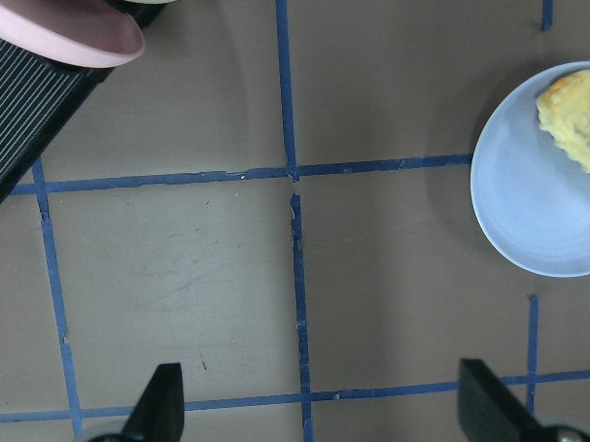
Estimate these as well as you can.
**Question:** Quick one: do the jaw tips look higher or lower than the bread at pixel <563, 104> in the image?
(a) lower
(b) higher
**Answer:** (a)

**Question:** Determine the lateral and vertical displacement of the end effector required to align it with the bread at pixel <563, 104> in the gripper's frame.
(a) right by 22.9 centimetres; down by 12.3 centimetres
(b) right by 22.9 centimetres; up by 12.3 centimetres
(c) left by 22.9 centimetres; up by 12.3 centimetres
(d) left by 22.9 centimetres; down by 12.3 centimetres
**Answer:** (b)

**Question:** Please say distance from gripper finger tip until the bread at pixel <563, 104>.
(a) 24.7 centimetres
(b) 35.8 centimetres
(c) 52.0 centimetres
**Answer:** (b)

